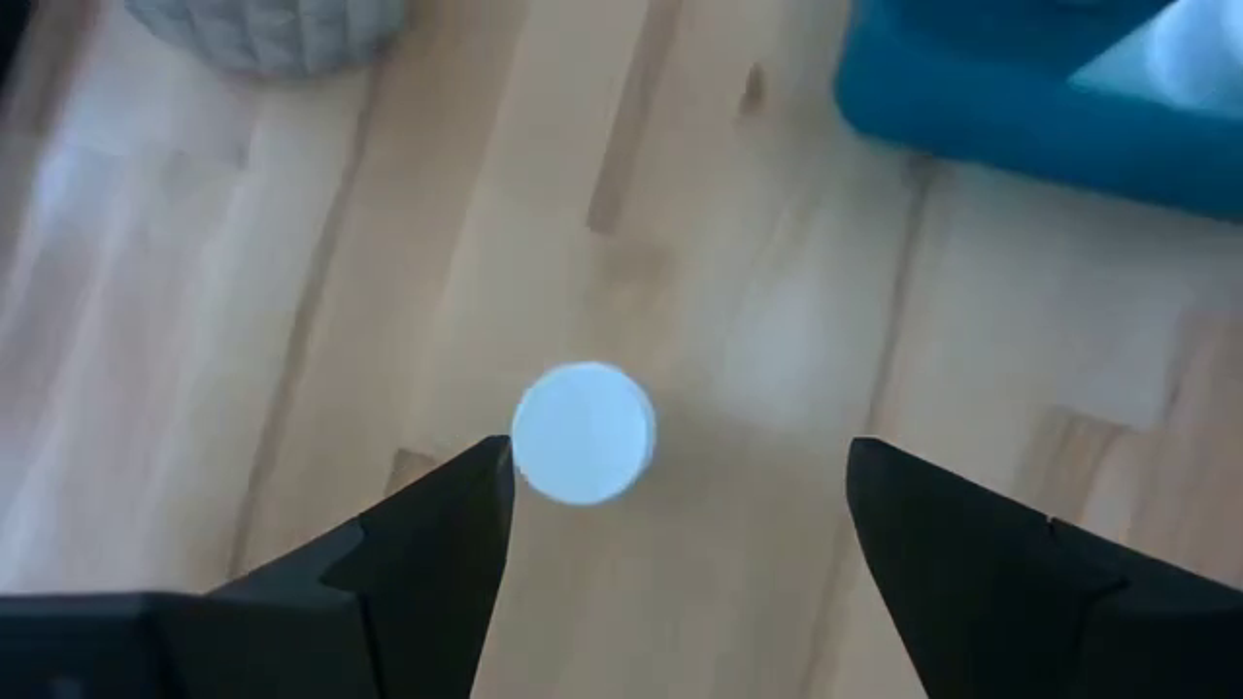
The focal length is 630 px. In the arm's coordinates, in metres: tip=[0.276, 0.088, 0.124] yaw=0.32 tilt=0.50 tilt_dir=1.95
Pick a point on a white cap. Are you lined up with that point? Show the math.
White cap: pixel (581, 435)
Spot straight below the gripper: (667, 457)
Error right in the picture ≈ -0.023 m
Error up in the picture ≈ 0.006 m
Picture right, in the arm's axes = (cos(yaw), sin(yaw)) = (cos(0.32), sin(0.32)) = (0.949, 0.315)
Picture up, in the arm's axes = (-sin(yaw), cos(yaw)) = (-0.315, 0.949)
Move = error right × picture right + error up × picture up = -0.023 × (0.949, 0.315) + 0.006 × (-0.315, 0.949) = (-0.024, -0.002) m
New position = tip + move = (0.276, 0.088) + (-0.024, -0.002) = (0.252, 0.086) m
Length of the move = √((-0.024)² + (-0.002)²) = 0.024 m
Lined up (within 0.02 m)? 0.024 ≥ 0.02, so no
